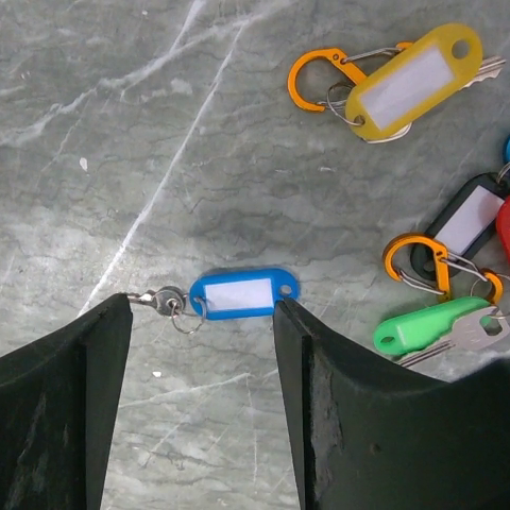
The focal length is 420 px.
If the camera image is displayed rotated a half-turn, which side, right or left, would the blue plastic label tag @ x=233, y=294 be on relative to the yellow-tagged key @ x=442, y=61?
Right.

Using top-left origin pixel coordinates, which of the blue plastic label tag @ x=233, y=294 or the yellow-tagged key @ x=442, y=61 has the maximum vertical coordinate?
The blue plastic label tag.

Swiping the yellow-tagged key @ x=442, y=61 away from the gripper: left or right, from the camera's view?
Right.

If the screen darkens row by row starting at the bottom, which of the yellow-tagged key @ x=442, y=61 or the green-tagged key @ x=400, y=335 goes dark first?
The green-tagged key.

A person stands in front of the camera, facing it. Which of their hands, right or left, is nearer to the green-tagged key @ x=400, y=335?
Left.

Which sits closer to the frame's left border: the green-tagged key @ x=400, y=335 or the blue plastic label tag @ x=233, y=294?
The blue plastic label tag.

